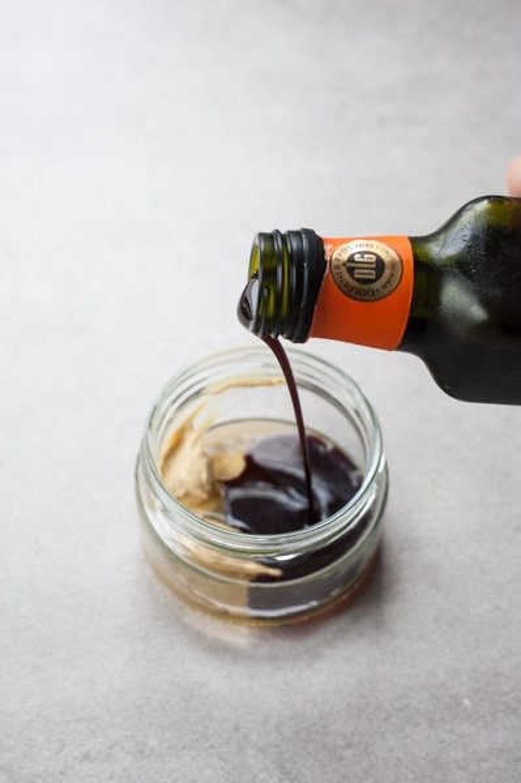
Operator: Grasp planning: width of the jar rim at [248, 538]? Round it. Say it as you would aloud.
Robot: seven centimetres
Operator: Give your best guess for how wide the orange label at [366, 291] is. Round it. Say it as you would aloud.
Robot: three centimetres
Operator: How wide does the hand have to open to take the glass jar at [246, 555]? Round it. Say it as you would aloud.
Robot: seven centimetres
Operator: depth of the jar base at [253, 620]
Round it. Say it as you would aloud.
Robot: forty-seven centimetres
